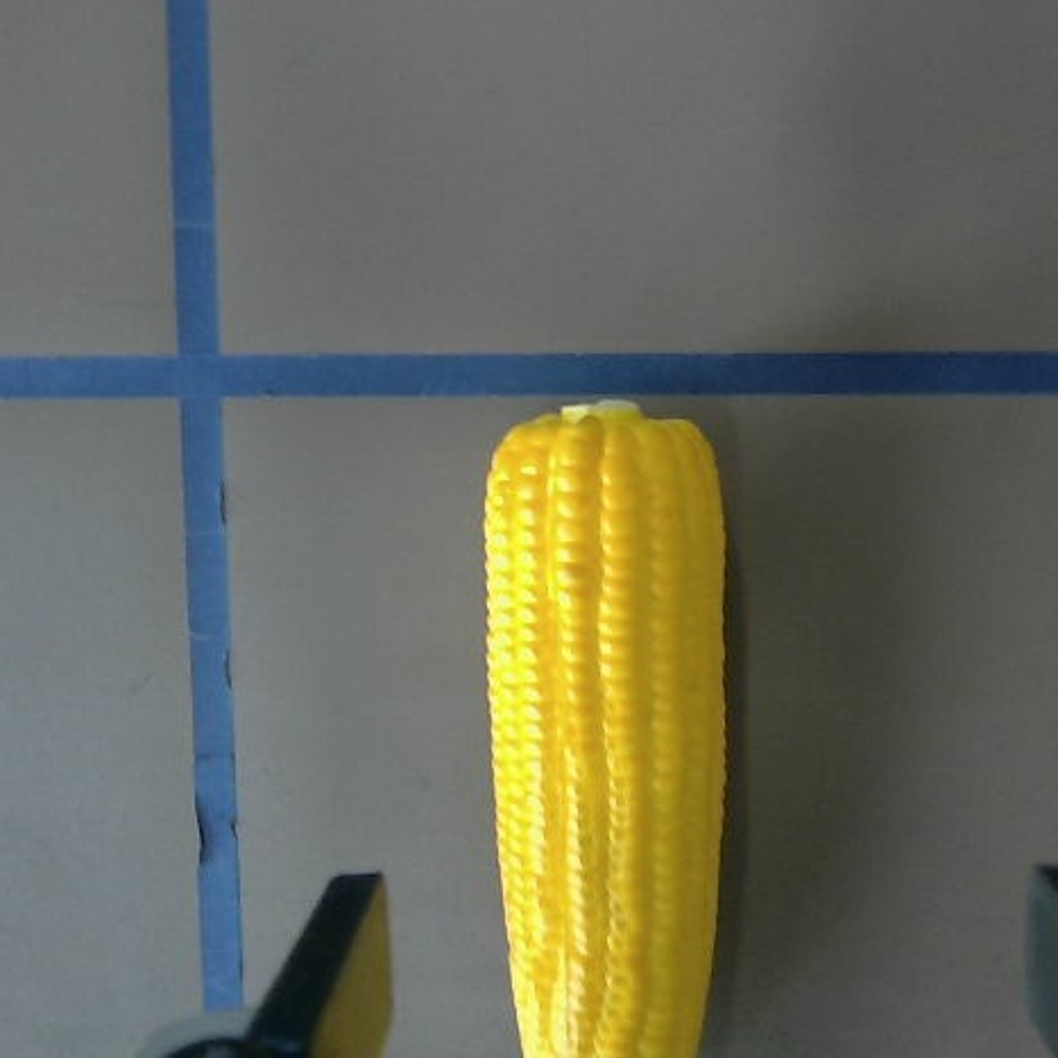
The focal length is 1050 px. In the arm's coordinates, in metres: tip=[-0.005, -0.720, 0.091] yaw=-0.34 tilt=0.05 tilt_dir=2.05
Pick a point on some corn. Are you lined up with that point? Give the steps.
Corn: at (603, 508)
Where the gripper would land: (689, 783)
Gap right in the picture ≈ -0.017 m
Gap up in the picture ≈ 0.057 m
Picture right, in the arm's axes = (cos(yaw), sin(yaw)) = (cos(-0.34), sin(-0.34)) = (0.943, -0.333)
Picture up, in the arm's axes = (-sin(yaw), cos(yaw)) = (0.333, 0.943)
Move = gap right * picture right + gap up * picture up = -0.017 * (0.943, -0.333) + 0.057 * (0.333, 0.943) = (0.003, 0.059) m
New position = tip + move = (-0.005, -0.720) + (0.003, 0.059) = (-0.002, -0.661) m
Length of the move = sqrt(0.003^2 + 0.059^2) = 0.059 m
Lined up (within 0.02 m)? 0.059 >= 0.02, so no
